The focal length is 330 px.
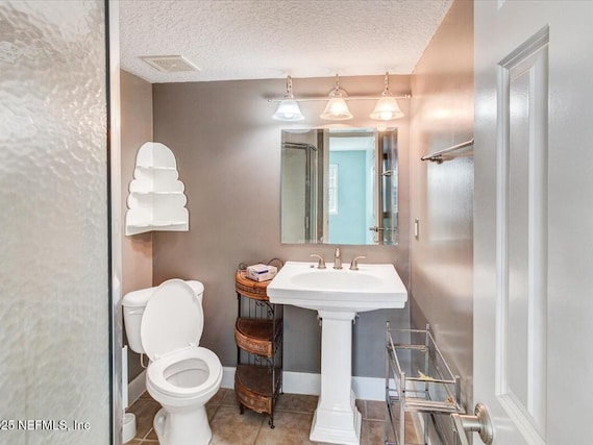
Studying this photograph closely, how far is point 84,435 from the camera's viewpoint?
59cm

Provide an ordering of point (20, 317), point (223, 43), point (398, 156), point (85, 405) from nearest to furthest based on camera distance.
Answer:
point (20, 317) < point (85, 405) < point (223, 43) < point (398, 156)

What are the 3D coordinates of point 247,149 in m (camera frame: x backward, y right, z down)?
(-2.37, -0.35, -0.52)

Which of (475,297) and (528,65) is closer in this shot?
(528,65)

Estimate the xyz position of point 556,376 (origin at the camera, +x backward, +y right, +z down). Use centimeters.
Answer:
(-41, 33, 20)

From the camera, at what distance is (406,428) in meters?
1.94

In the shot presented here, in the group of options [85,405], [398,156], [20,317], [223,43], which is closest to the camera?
[20,317]

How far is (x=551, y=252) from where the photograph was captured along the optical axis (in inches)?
16.6

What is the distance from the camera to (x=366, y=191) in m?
2.28

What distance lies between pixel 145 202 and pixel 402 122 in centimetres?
187

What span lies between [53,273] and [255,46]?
1701 mm

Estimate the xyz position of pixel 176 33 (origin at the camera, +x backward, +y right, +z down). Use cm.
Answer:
(-173, -62, -97)

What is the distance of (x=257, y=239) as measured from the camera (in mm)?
2381

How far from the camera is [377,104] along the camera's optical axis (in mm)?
2128

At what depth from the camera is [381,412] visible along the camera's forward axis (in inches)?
83.8

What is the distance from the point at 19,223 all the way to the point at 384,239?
2.05m

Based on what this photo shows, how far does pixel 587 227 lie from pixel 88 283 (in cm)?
74

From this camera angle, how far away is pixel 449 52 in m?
1.39

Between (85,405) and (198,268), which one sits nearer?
(85,405)

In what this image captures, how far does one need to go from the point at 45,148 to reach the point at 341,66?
193 cm

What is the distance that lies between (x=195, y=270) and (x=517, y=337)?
2239 mm

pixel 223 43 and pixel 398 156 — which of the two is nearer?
pixel 223 43

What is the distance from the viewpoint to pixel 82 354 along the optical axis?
59 cm
